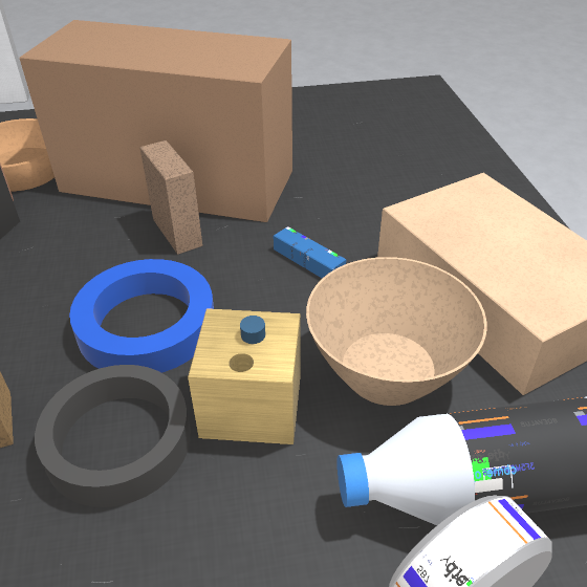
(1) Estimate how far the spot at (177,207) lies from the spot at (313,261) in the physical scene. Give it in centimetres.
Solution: 13
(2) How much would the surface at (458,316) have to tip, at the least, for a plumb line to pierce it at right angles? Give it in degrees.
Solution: 66
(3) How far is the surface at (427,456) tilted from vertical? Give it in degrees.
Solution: 58
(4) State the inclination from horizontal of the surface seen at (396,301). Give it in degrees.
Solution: 63
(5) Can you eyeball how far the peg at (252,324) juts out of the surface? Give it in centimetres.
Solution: 1
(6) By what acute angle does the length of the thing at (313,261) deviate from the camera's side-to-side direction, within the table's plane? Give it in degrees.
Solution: 44
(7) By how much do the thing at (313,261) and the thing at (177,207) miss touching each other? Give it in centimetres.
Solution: 7
